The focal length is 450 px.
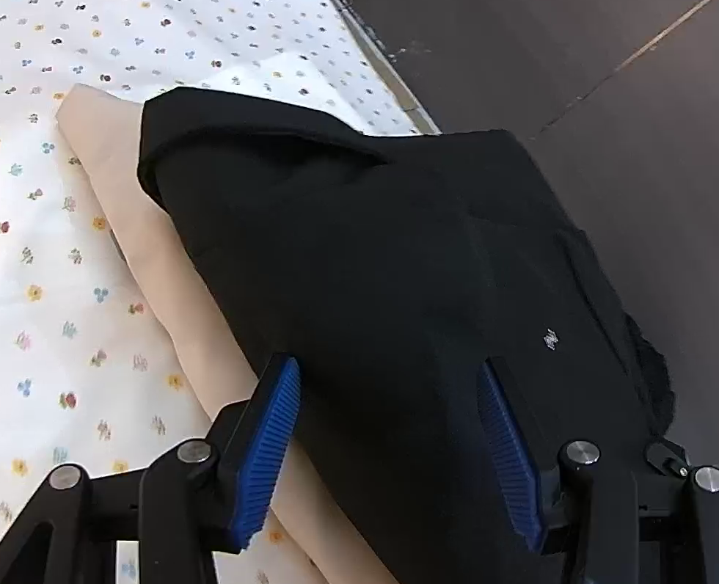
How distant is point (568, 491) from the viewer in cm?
7.0

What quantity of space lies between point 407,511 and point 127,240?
0.539 ft

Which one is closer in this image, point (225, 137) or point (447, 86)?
point (225, 137)

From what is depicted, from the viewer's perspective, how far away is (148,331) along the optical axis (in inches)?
8.29

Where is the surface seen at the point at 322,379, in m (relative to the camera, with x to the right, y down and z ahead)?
(-0.011, 0.027, 0.134)

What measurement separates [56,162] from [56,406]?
0.135m

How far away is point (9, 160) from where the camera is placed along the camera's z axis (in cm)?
19.2

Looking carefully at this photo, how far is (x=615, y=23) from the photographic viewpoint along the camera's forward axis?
71.9cm

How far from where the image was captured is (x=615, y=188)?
0.888 metres

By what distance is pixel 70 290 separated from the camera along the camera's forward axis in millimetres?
194

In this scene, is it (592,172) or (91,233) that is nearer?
(91,233)

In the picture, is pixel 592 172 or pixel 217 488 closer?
pixel 217 488

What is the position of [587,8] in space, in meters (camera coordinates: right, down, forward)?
(0.492, -0.607, 0.741)

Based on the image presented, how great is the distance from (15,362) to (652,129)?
106.9cm

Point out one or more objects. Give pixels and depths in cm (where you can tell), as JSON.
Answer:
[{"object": "beige garment", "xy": [145, 232], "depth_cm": 18.7}, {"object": "black garment", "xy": [387, 282]}]

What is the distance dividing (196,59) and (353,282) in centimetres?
26.1

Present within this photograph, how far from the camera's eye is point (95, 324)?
0.196 metres

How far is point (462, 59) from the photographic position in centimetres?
98.6
